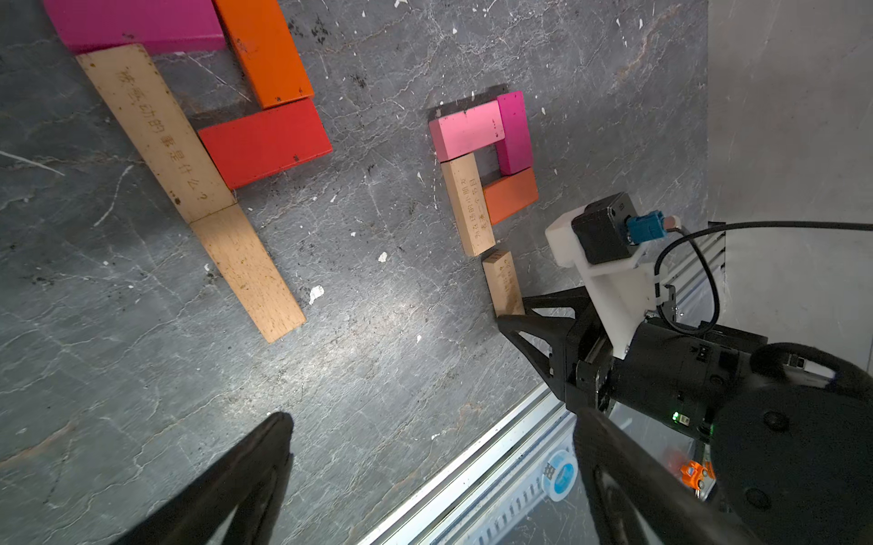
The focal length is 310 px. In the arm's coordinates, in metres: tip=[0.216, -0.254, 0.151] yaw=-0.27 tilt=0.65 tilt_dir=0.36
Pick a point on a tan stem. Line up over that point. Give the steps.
Tan stem: pixel (467, 207)
Going straight down, the gripper lands at: (333, 319)
Offset right in the picture: about 0.103 m
Offset up in the picture: about 0.073 m
Picture right, in the arm's axes = (cos(yaw), sin(yaw)) = (cos(-0.27), sin(-0.27)) = (0.964, -0.267)
Picture up, in the arm's axes = (-sin(yaw), cos(yaw)) = (0.267, 0.964)
Move = offset right * picture right + offset up * picture up = 0.103 * (0.964, -0.267) + 0.073 * (0.267, 0.964) = (0.119, 0.043) m
New position = tip + move = (0.216, -0.254) + (0.119, 0.043) = (0.335, -0.211) m
Length of the move = sqrt(0.119^2 + 0.043^2) = 0.127 m
Lined up before the move (within 0.02 m)? 0.127 >= 0.02, so no
